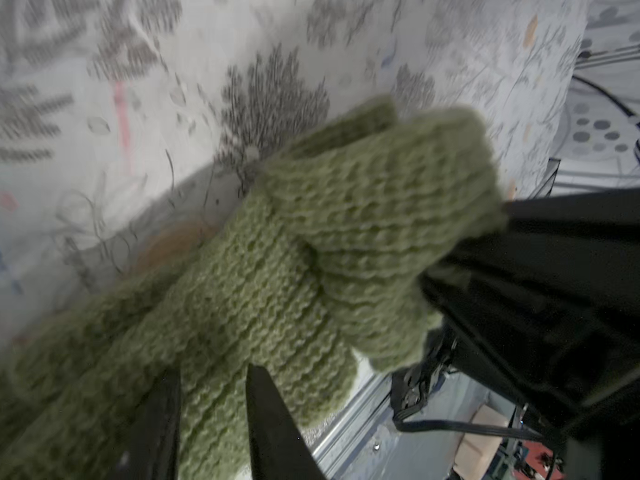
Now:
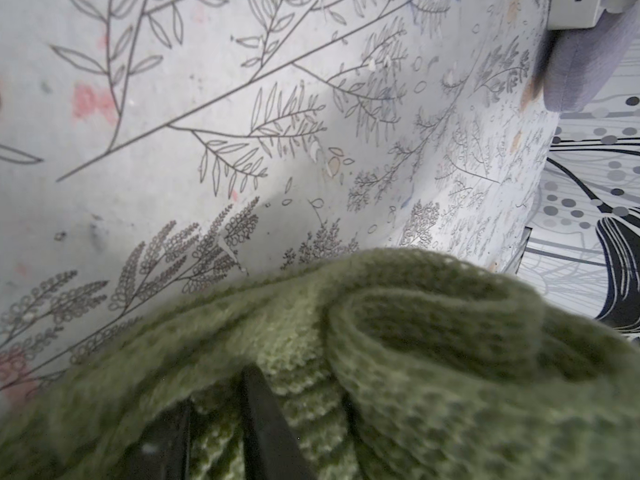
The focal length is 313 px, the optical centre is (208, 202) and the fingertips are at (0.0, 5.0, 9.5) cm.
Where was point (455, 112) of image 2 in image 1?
out of view
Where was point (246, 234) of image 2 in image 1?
[168, 23]
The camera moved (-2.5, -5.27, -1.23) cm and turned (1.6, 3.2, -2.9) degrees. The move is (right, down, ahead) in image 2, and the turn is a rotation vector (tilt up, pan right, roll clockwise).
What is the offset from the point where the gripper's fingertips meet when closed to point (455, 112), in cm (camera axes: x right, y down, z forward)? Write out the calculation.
Match in image 1: out of view, so can't triangulate
Depth by eye: about 16.9 cm
Right of the camera: about 13.3 cm
Down from the camera: about -4.6 cm
Offset = (right, down, depth) - fingertips = (13.3, -4.6, 16.9) - (0.0, 5.0, 9.5) = (13.3, -9.6, 7.4) cm
Between the fingers? no
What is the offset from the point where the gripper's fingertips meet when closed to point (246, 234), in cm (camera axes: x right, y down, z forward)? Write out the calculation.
Match in image 1: (168, 23)
Lens distortion: small
With the camera's turn undone = (168, 23) rotated by (-1.6, -3.2, 2.9) degrees = (160, 31)
Parallax in y = 31 - 234 = -203 px
Pixels from centre = 31 - 202 = -171 px
Depth = (focal length * move down - pixels from centre * move ahead) / parallax = (313 * (-5.27) - (-171) * (-1.23)) / (-203) = (-1649.51 - 210.33) / (-203) = -1859.84 / (-203) = 9.2 cm
Right of the camera = (x - centre x) * depth / focal length = (246 - 208) * 9.2 / 313 = 1.1 cm
Down from the camera = (y - centre y) * depth / focal length = (234 - 202) * 9.2 / 313 = 0.9 cm
Offset = (right, down, depth) - fingertips = (1.1, 0.9, 9.2) - (0.0, 5.0, 9.5) = (1.1, -4.1, -0.3) cm
Between the fingers? no
